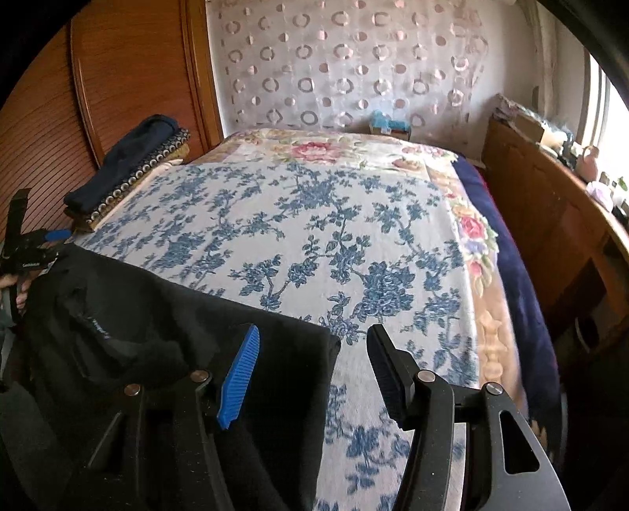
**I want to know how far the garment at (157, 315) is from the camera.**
186 mm

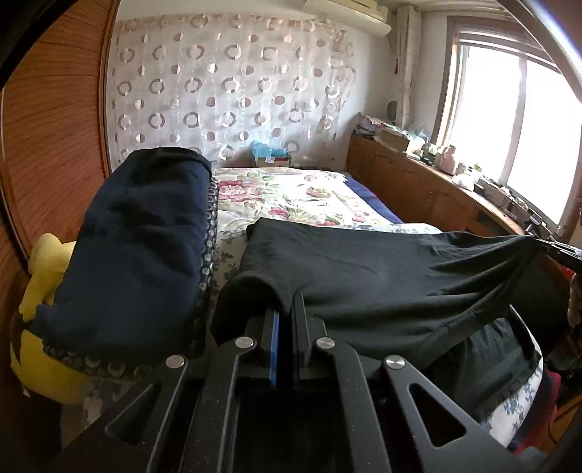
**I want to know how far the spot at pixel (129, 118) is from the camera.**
1280 mm

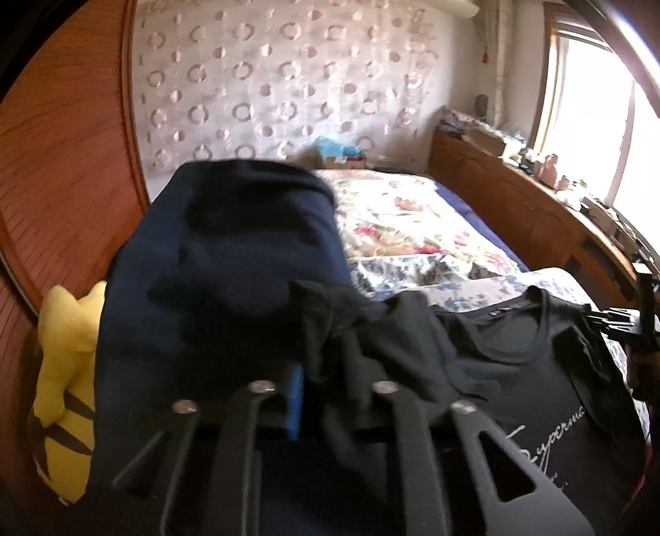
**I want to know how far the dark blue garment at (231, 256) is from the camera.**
137 mm

